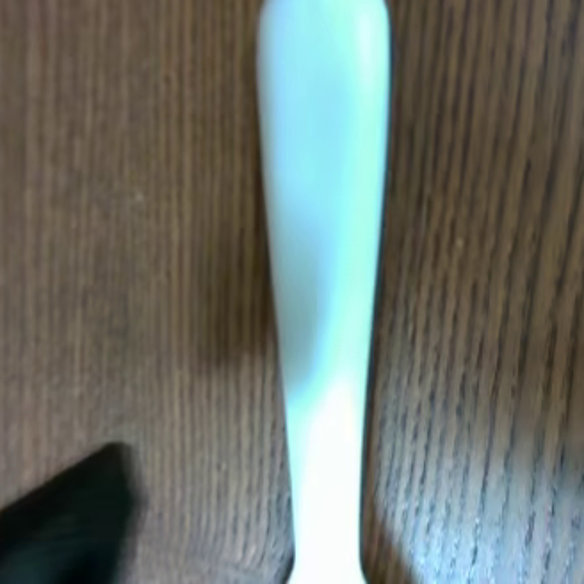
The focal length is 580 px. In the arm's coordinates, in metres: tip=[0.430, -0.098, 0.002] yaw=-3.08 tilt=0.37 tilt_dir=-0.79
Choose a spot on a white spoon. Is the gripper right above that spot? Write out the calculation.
White spoon: at (324, 20)
Going straight down, the gripper lands at: (381, 445)
Offset right in the picture ≈ -0.009 m
Offset up in the picture ≈ 0.073 m
Picture right, in the arm's axes = (cos(yaw), sin(yaw)) = (cos(-3.08), sin(-3.08)) = (-0.998, -0.062)
Picture up, in the arm's axes = (-sin(yaw), cos(yaw)) = (0.062, -0.998)
Move = offset right * picture right + offset up * picture up = -0.009 * (-0.998, -0.062) + 0.073 * (0.062, -0.998) = (0.014, -0.072) m
Goal = tip + move = (0.430, -0.098) + (0.014, -0.072) = (0.444, -0.170) m
Length of the move = sqrt(0.014^2 + (-0.072)^2) = 0.073 m
Lined up (within 0.02 m)? 0.073 >= 0.02, so no
